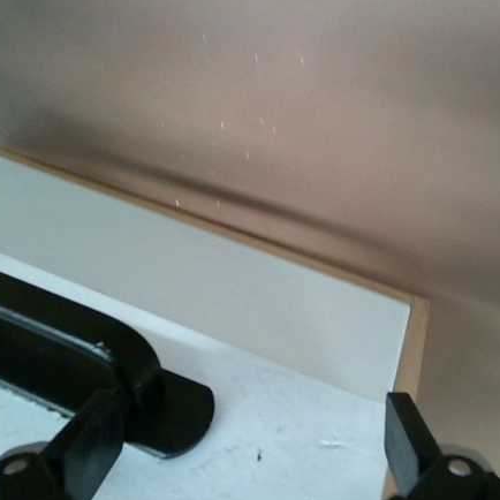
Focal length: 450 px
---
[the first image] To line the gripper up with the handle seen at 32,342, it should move 87 millimeters to the left and 19 millimeters up.
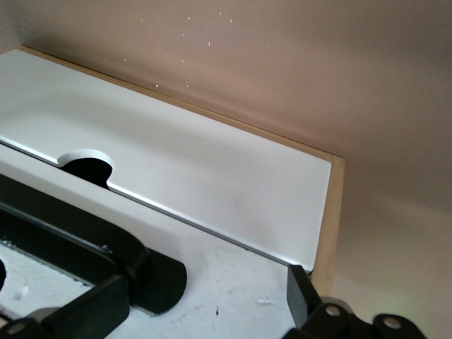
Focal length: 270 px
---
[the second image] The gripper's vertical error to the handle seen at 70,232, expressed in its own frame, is 33 millimeters up.
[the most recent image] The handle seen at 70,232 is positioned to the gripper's left.
